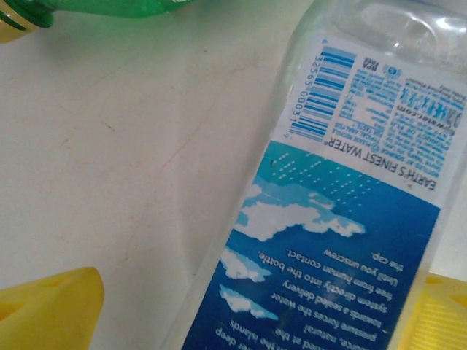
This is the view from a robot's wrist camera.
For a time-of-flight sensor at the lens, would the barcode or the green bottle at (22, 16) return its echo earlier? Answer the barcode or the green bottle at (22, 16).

The barcode.

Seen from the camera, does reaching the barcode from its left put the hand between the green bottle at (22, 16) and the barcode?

Yes.

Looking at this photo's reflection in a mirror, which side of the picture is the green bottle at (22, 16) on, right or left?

Right.

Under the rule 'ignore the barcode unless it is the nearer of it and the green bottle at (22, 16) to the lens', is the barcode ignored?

No.

